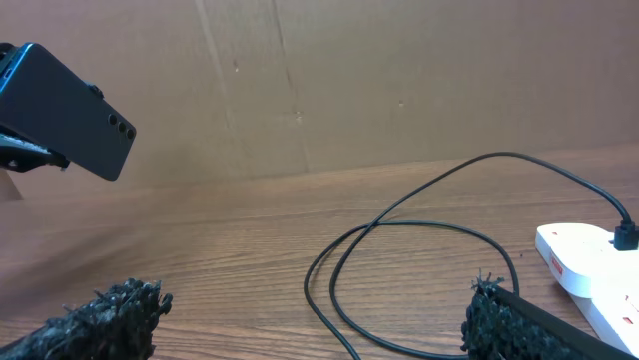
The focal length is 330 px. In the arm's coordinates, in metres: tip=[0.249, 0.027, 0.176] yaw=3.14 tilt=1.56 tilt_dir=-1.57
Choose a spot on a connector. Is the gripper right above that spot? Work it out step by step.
Connector: at (626, 234)
Going straight down, the gripper lands: below the image
Error right in the image ≈ 0.223 m
Error up in the image ≈ 0.138 m
Image right, in the arm's axes = (cos(yaw), sin(yaw)) = (cos(3.14), sin(3.14)) = (-1.000, 0.002)
Image up, in the arm's axes = (-sin(yaw), cos(yaw)) = (-0.002, -1.000)
Move = error right * image right + error up * image up = 0.223 * (-1.000, 0.002) + 0.138 * (-0.002, -1.000) = (-0.223, -0.138) m
New position = tip + move = (0.249, 0.027) + (-0.223, -0.138) = (0.026, -0.111) m
Length of the move = sqrt((-0.223)^2 + (-0.138)^2) = 0.262 m
Lined up (within 0.02 m)? 0.262 >= 0.02, so no
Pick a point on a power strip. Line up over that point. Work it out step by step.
Power strip: at (593, 269)
Going straight down, the gripper lands: below the image
Error right in the image ≈ 0.198 m
Error up in the image ≈ 0.132 m
Image right, in the arm's axes = (cos(yaw), sin(yaw)) = (cos(3.14), sin(3.14)) = (-1.000, 0.002)
Image up, in the arm's axes = (-sin(yaw), cos(yaw)) = (-0.002, -1.000)
Move = error right * image right + error up * image up = 0.198 * (-1.000, 0.002) + 0.132 * (-0.002, -1.000) = (-0.198, -0.132) m
New position = tip + move = (0.249, 0.027) + (-0.198, -0.132) = (0.051, -0.105) m
Length of the move = sqrt((-0.198)^2 + (-0.132)^2) = 0.238 m
Already lined up (within 0.02 m)? 0.238 >= 0.02, so no
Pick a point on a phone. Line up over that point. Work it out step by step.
Phone: at (56, 111)
Going straight down, the gripper lands: below the image
Error right in the image ≈ -0.246 m
Error up in the image ≈ 0.231 m
Image right, in the arm's axes = (cos(yaw), sin(yaw)) = (cos(3.14), sin(3.14)) = (-1.000, 0.002)
Image up, in the arm's axes = (-sin(yaw), cos(yaw)) = (-0.002, -1.000)
Move = error right * image right + error up * image up = -0.246 * (-1.000, 0.002) + 0.231 * (-0.002, -1.000) = (0.246, -0.231) m
New position = tip + move = (0.249, 0.027) + (0.246, -0.231) = (0.495, -0.204) m
Length of the move = sqrt(0.246^2 + (-0.231)^2) = 0.337 m
Already lined up (within 0.02 m)? 0.337 >= 0.02, so no
